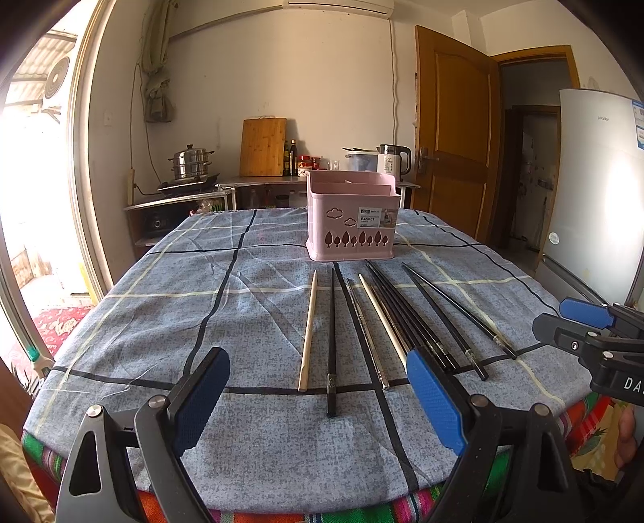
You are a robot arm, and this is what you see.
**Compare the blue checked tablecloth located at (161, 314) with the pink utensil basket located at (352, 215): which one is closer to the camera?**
the blue checked tablecloth

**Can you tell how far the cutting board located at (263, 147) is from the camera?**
~1.498 metres

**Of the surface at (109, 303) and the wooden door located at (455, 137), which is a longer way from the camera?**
the wooden door located at (455, 137)

